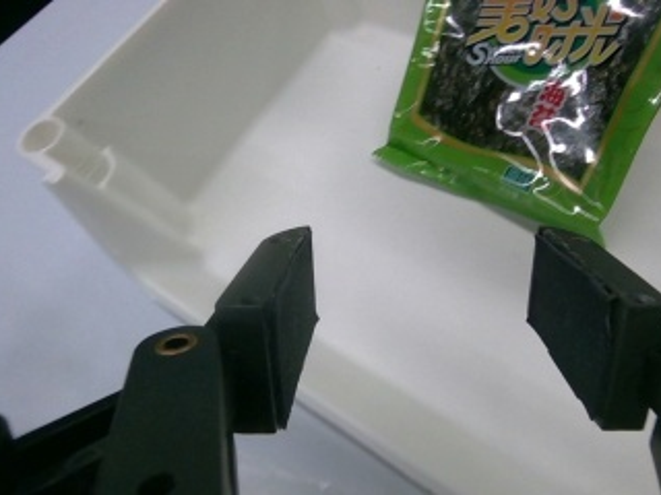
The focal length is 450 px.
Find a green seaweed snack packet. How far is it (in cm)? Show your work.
Position in the image: (540, 77)
Opposite edges: (415, 41), (650, 118)
Apparent size = √((650 - 415)² + (118 - 41)²) = 247 px
Real size ≈ 10.5 cm
Distance from the camera = focal length × real size / apparent size = 450 × 10.5 / 247 = 19.1 cm
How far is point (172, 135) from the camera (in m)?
0.219
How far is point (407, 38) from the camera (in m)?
0.270
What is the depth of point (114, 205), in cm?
17.9
